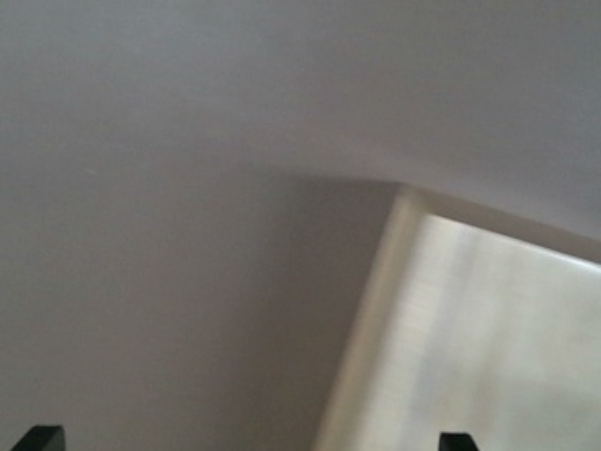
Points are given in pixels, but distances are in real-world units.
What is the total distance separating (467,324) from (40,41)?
1.625ft

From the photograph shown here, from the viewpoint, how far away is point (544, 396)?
433 millimetres

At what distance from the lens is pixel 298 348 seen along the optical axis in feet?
2.173

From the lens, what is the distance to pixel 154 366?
0.678 metres

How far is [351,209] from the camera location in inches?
25.00

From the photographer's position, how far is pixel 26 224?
66.3cm

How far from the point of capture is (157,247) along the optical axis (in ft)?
2.155

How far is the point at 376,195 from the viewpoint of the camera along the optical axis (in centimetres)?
63.1

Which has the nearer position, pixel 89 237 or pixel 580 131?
pixel 580 131

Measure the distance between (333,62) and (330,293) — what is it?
230 mm

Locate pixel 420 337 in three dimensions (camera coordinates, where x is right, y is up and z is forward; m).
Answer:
(0.082, -0.076, 0.432)

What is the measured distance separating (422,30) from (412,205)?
173mm

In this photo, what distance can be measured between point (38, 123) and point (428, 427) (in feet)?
1.575

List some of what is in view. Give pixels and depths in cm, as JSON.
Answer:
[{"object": "wooden box", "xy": [551, 402], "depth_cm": 43.4}]

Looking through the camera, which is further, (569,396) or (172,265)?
(172,265)

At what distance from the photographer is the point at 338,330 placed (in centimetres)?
65.6

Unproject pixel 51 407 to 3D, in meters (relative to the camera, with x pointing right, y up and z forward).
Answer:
(-0.276, -0.202, 0.695)

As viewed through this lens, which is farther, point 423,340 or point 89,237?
point 89,237
